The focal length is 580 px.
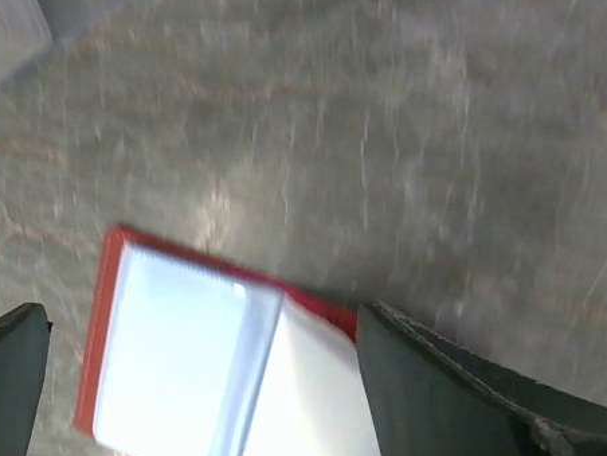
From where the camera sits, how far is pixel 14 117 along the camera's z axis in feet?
0.82

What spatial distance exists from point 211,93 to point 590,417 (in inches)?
7.00

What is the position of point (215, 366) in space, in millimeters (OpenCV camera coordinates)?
(-36, 56, 229)

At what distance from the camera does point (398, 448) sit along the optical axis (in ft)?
0.40

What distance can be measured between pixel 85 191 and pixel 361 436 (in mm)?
153

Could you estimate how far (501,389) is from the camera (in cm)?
9.3

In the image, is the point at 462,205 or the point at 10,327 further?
the point at 462,205

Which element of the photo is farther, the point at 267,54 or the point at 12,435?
the point at 267,54

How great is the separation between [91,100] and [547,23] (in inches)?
6.67

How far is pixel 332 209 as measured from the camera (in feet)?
0.72

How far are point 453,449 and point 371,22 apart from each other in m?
0.15

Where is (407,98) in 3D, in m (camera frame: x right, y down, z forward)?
(0.034, -0.044, 0.208)

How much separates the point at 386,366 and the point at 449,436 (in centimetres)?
3.2

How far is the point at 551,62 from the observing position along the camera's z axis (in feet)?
0.64

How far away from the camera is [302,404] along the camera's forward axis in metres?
0.21

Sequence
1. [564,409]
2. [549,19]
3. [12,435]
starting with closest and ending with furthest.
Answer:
[564,409] < [12,435] < [549,19]

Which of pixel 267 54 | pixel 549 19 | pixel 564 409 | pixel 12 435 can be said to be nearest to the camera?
pixel 564 409

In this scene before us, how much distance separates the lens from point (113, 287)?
0.24 m

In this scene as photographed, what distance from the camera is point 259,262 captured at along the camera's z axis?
0.755 feet

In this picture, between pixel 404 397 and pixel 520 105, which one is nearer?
pixel 404 397

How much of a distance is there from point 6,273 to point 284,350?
14.8 centimetres

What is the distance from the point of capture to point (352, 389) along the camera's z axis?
18.7cm

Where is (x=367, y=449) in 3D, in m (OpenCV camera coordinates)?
(0.019, 0.070, 0.185)
